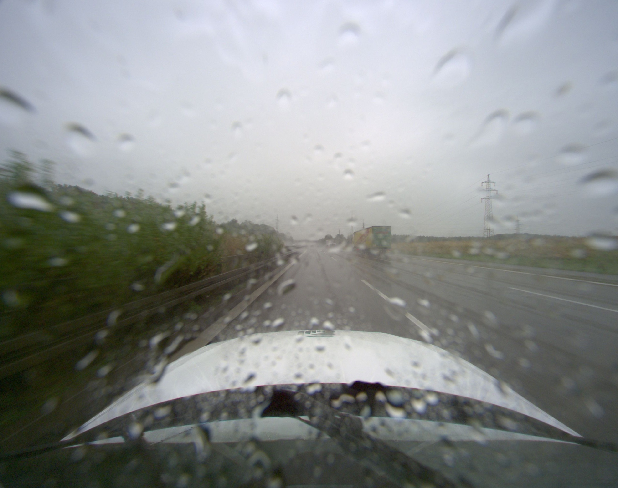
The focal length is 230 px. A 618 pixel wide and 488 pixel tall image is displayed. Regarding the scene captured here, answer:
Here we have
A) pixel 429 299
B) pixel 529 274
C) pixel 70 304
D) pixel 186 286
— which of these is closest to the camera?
pixel 70 304

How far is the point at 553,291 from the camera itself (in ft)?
23.2

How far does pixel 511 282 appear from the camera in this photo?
843 centimetres

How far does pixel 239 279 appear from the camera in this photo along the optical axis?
25.4 ft

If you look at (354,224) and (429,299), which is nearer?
(429,299)

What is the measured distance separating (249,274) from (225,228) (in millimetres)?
4323

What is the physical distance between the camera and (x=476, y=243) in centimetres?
2906

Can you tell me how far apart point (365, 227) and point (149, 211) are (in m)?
27.6

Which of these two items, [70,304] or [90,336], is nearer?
[70,304]

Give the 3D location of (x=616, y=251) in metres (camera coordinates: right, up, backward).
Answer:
(18.22, -0.56, -13.88)

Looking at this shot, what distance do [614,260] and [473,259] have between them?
26.3 ft

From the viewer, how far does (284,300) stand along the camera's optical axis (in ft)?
20.9

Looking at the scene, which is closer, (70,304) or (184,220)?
(70,304)

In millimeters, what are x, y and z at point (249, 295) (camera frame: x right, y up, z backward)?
(-1961, -1603, -7121)

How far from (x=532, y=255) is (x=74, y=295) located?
84.5ft

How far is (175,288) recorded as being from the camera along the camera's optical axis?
3983 mm

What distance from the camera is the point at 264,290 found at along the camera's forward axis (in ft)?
25.3

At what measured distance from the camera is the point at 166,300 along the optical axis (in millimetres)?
3873

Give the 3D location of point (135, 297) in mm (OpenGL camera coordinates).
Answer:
(-2535, -774, -3292)

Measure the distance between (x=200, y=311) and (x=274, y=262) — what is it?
9.91 m

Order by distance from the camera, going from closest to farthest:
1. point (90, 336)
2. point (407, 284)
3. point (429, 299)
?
point (90, 336)
point (429, 299)
point (407, 284)

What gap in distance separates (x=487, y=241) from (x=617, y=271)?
17.6m

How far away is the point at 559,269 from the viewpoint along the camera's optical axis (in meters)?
13.6
